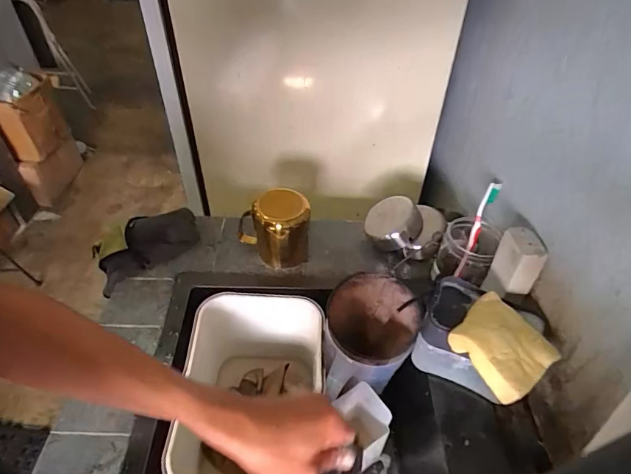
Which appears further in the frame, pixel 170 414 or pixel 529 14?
pixel 529 14

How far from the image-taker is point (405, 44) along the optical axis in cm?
70.0

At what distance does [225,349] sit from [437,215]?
1.523 ft

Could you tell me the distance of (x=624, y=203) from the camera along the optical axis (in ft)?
1.326

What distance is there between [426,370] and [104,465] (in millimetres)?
414

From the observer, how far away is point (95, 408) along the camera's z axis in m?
0.523

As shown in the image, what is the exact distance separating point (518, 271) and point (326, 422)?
30.8 cm

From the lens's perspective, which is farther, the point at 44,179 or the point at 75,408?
the point at 44,179

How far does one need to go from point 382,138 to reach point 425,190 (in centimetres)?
17.4

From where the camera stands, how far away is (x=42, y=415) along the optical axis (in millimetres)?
1477

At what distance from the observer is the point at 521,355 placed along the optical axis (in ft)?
1.482

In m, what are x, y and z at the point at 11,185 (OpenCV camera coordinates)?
(-1.629, -0.278, 2.214)

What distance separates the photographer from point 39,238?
212.0cm

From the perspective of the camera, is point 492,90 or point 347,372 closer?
point 347,372

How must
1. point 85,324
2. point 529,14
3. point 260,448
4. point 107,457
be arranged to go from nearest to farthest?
point 260,448
point 85,324
point 107,457
point 529,14

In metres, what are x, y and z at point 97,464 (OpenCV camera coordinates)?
(-0.254, 0.264, 0.481)

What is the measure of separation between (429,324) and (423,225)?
27.4 cm

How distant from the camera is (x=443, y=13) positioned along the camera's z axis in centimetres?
63.7

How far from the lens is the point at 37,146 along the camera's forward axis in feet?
6.929

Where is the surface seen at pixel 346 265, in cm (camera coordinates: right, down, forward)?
(5.3, 4.9, 71.2)

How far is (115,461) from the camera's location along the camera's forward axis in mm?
482

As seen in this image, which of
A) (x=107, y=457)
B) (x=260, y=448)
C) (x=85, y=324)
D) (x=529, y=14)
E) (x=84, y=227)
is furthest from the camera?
(x=84, y=227)

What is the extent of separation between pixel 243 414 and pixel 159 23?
0.640 m
